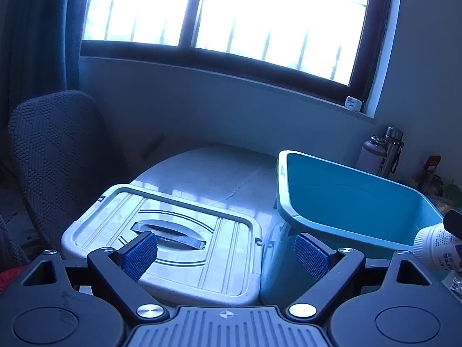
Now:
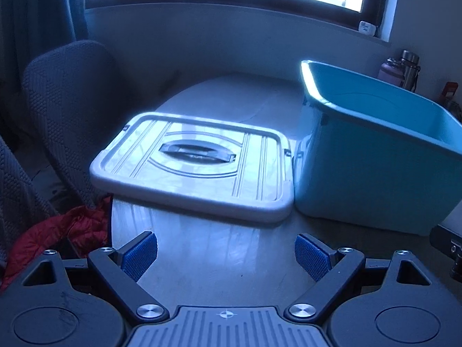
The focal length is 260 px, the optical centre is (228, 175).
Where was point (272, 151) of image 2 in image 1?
[243, 239]
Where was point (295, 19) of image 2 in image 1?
[282, 93]
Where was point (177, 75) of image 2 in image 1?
[160, 140]
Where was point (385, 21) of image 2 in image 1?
[372, 97]
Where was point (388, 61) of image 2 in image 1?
[371, 139]
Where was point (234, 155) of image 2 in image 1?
[204, 242]
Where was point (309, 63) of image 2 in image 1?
[287, 154]
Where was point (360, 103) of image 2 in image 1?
[336, 194]
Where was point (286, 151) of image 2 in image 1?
[257, 240]
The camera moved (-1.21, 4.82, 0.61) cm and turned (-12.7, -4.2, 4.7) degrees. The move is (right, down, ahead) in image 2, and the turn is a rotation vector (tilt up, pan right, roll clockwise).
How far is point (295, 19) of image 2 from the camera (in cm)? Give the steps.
In image 1: (282, 93)
Lens distortion: too large to triangulate
Estimated depth ≈ 68.1 cm
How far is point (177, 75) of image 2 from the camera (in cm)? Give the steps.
In image 1: (160, 140)
Lens distortion: too large to triangulate
Estimated depth ≈ 86.6 cm
